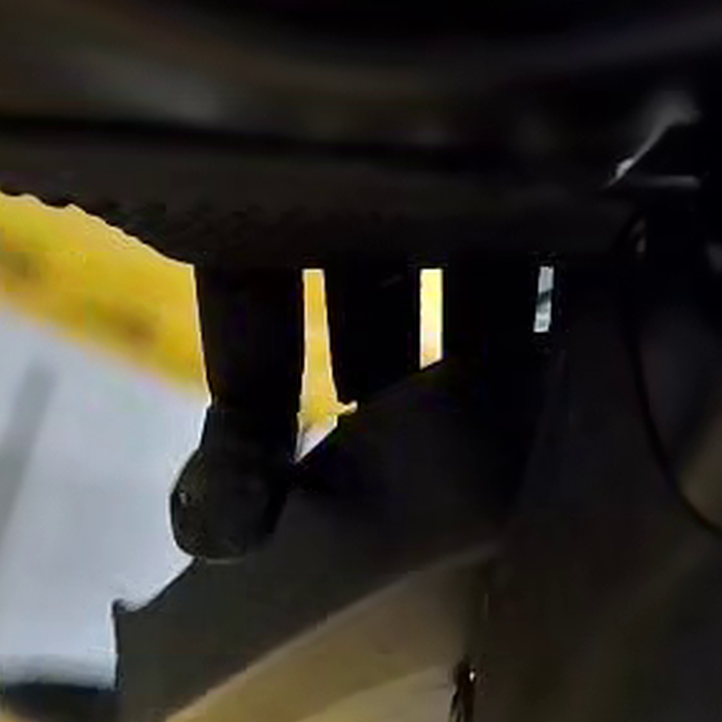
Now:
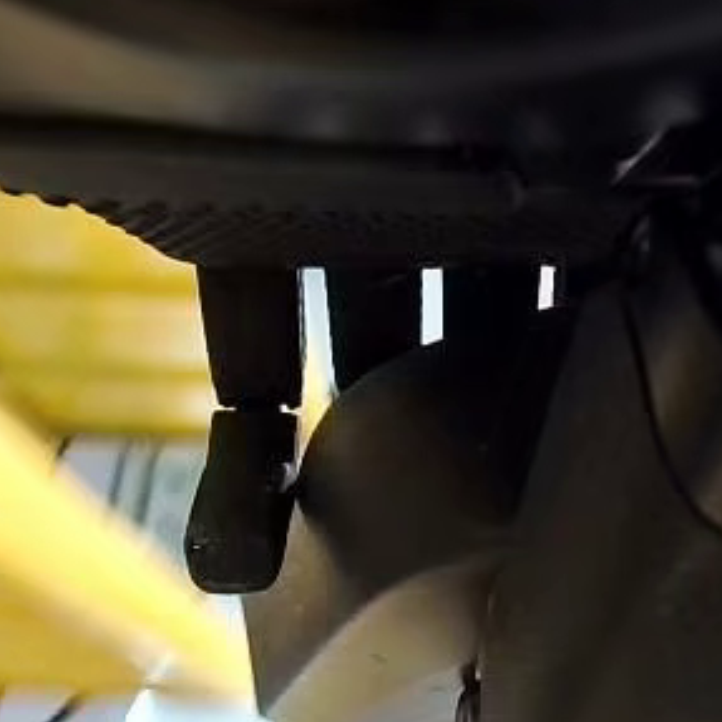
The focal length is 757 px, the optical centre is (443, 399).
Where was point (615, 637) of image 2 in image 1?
on the gripper
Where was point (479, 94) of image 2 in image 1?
on the gripper
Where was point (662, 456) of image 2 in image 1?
on the gripper
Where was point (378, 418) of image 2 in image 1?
moved
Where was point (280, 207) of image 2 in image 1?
on the gripper
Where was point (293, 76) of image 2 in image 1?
on the gripper
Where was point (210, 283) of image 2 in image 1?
on the gripper
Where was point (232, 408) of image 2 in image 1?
on the gripper
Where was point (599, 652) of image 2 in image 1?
on the gripper
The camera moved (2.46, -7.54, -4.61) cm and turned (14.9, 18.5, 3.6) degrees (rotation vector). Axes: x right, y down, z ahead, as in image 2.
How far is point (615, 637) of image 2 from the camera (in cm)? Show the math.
In image 1: it moves with the camera, so can't triangulate
Estimated depth ~ 6.9 cm
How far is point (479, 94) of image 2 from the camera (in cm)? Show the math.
In image 1: it moves with the camera, so can't triangulate
Estimated depth ~ 5.7 cm
